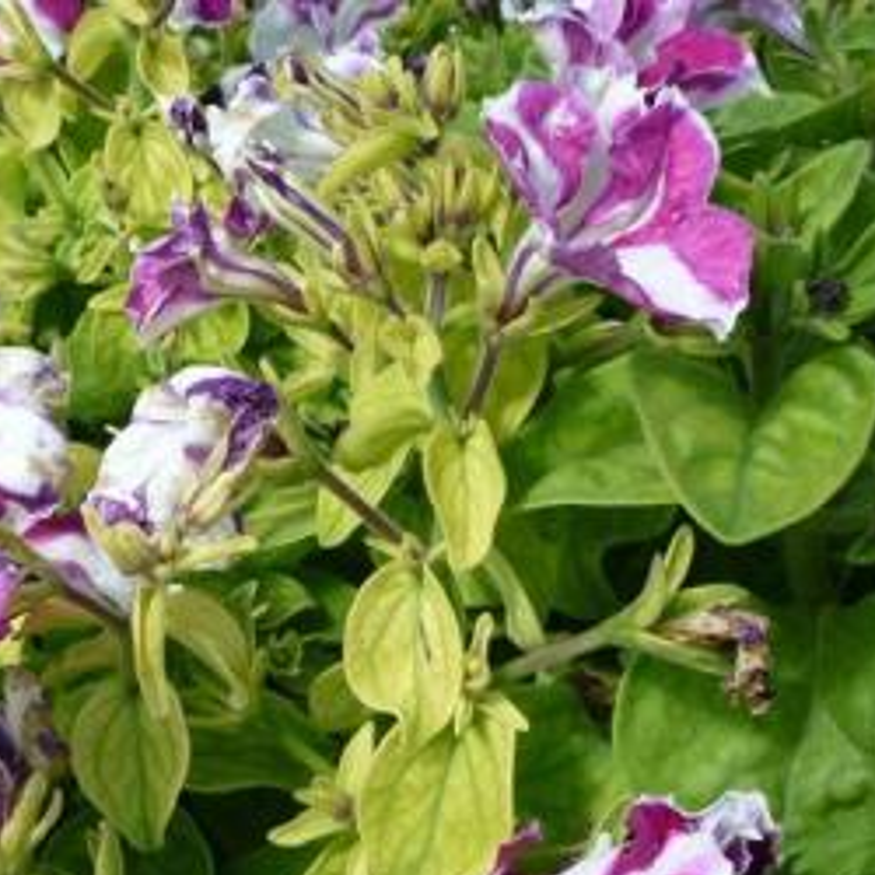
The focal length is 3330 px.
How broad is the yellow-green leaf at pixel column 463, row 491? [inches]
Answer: 0.6 inches
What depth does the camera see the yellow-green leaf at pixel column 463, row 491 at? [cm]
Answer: 67.2 centimeters
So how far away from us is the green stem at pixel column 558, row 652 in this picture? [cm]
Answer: 68.9 centimeters
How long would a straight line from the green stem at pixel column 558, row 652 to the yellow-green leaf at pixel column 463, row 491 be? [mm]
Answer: 43 millimeters
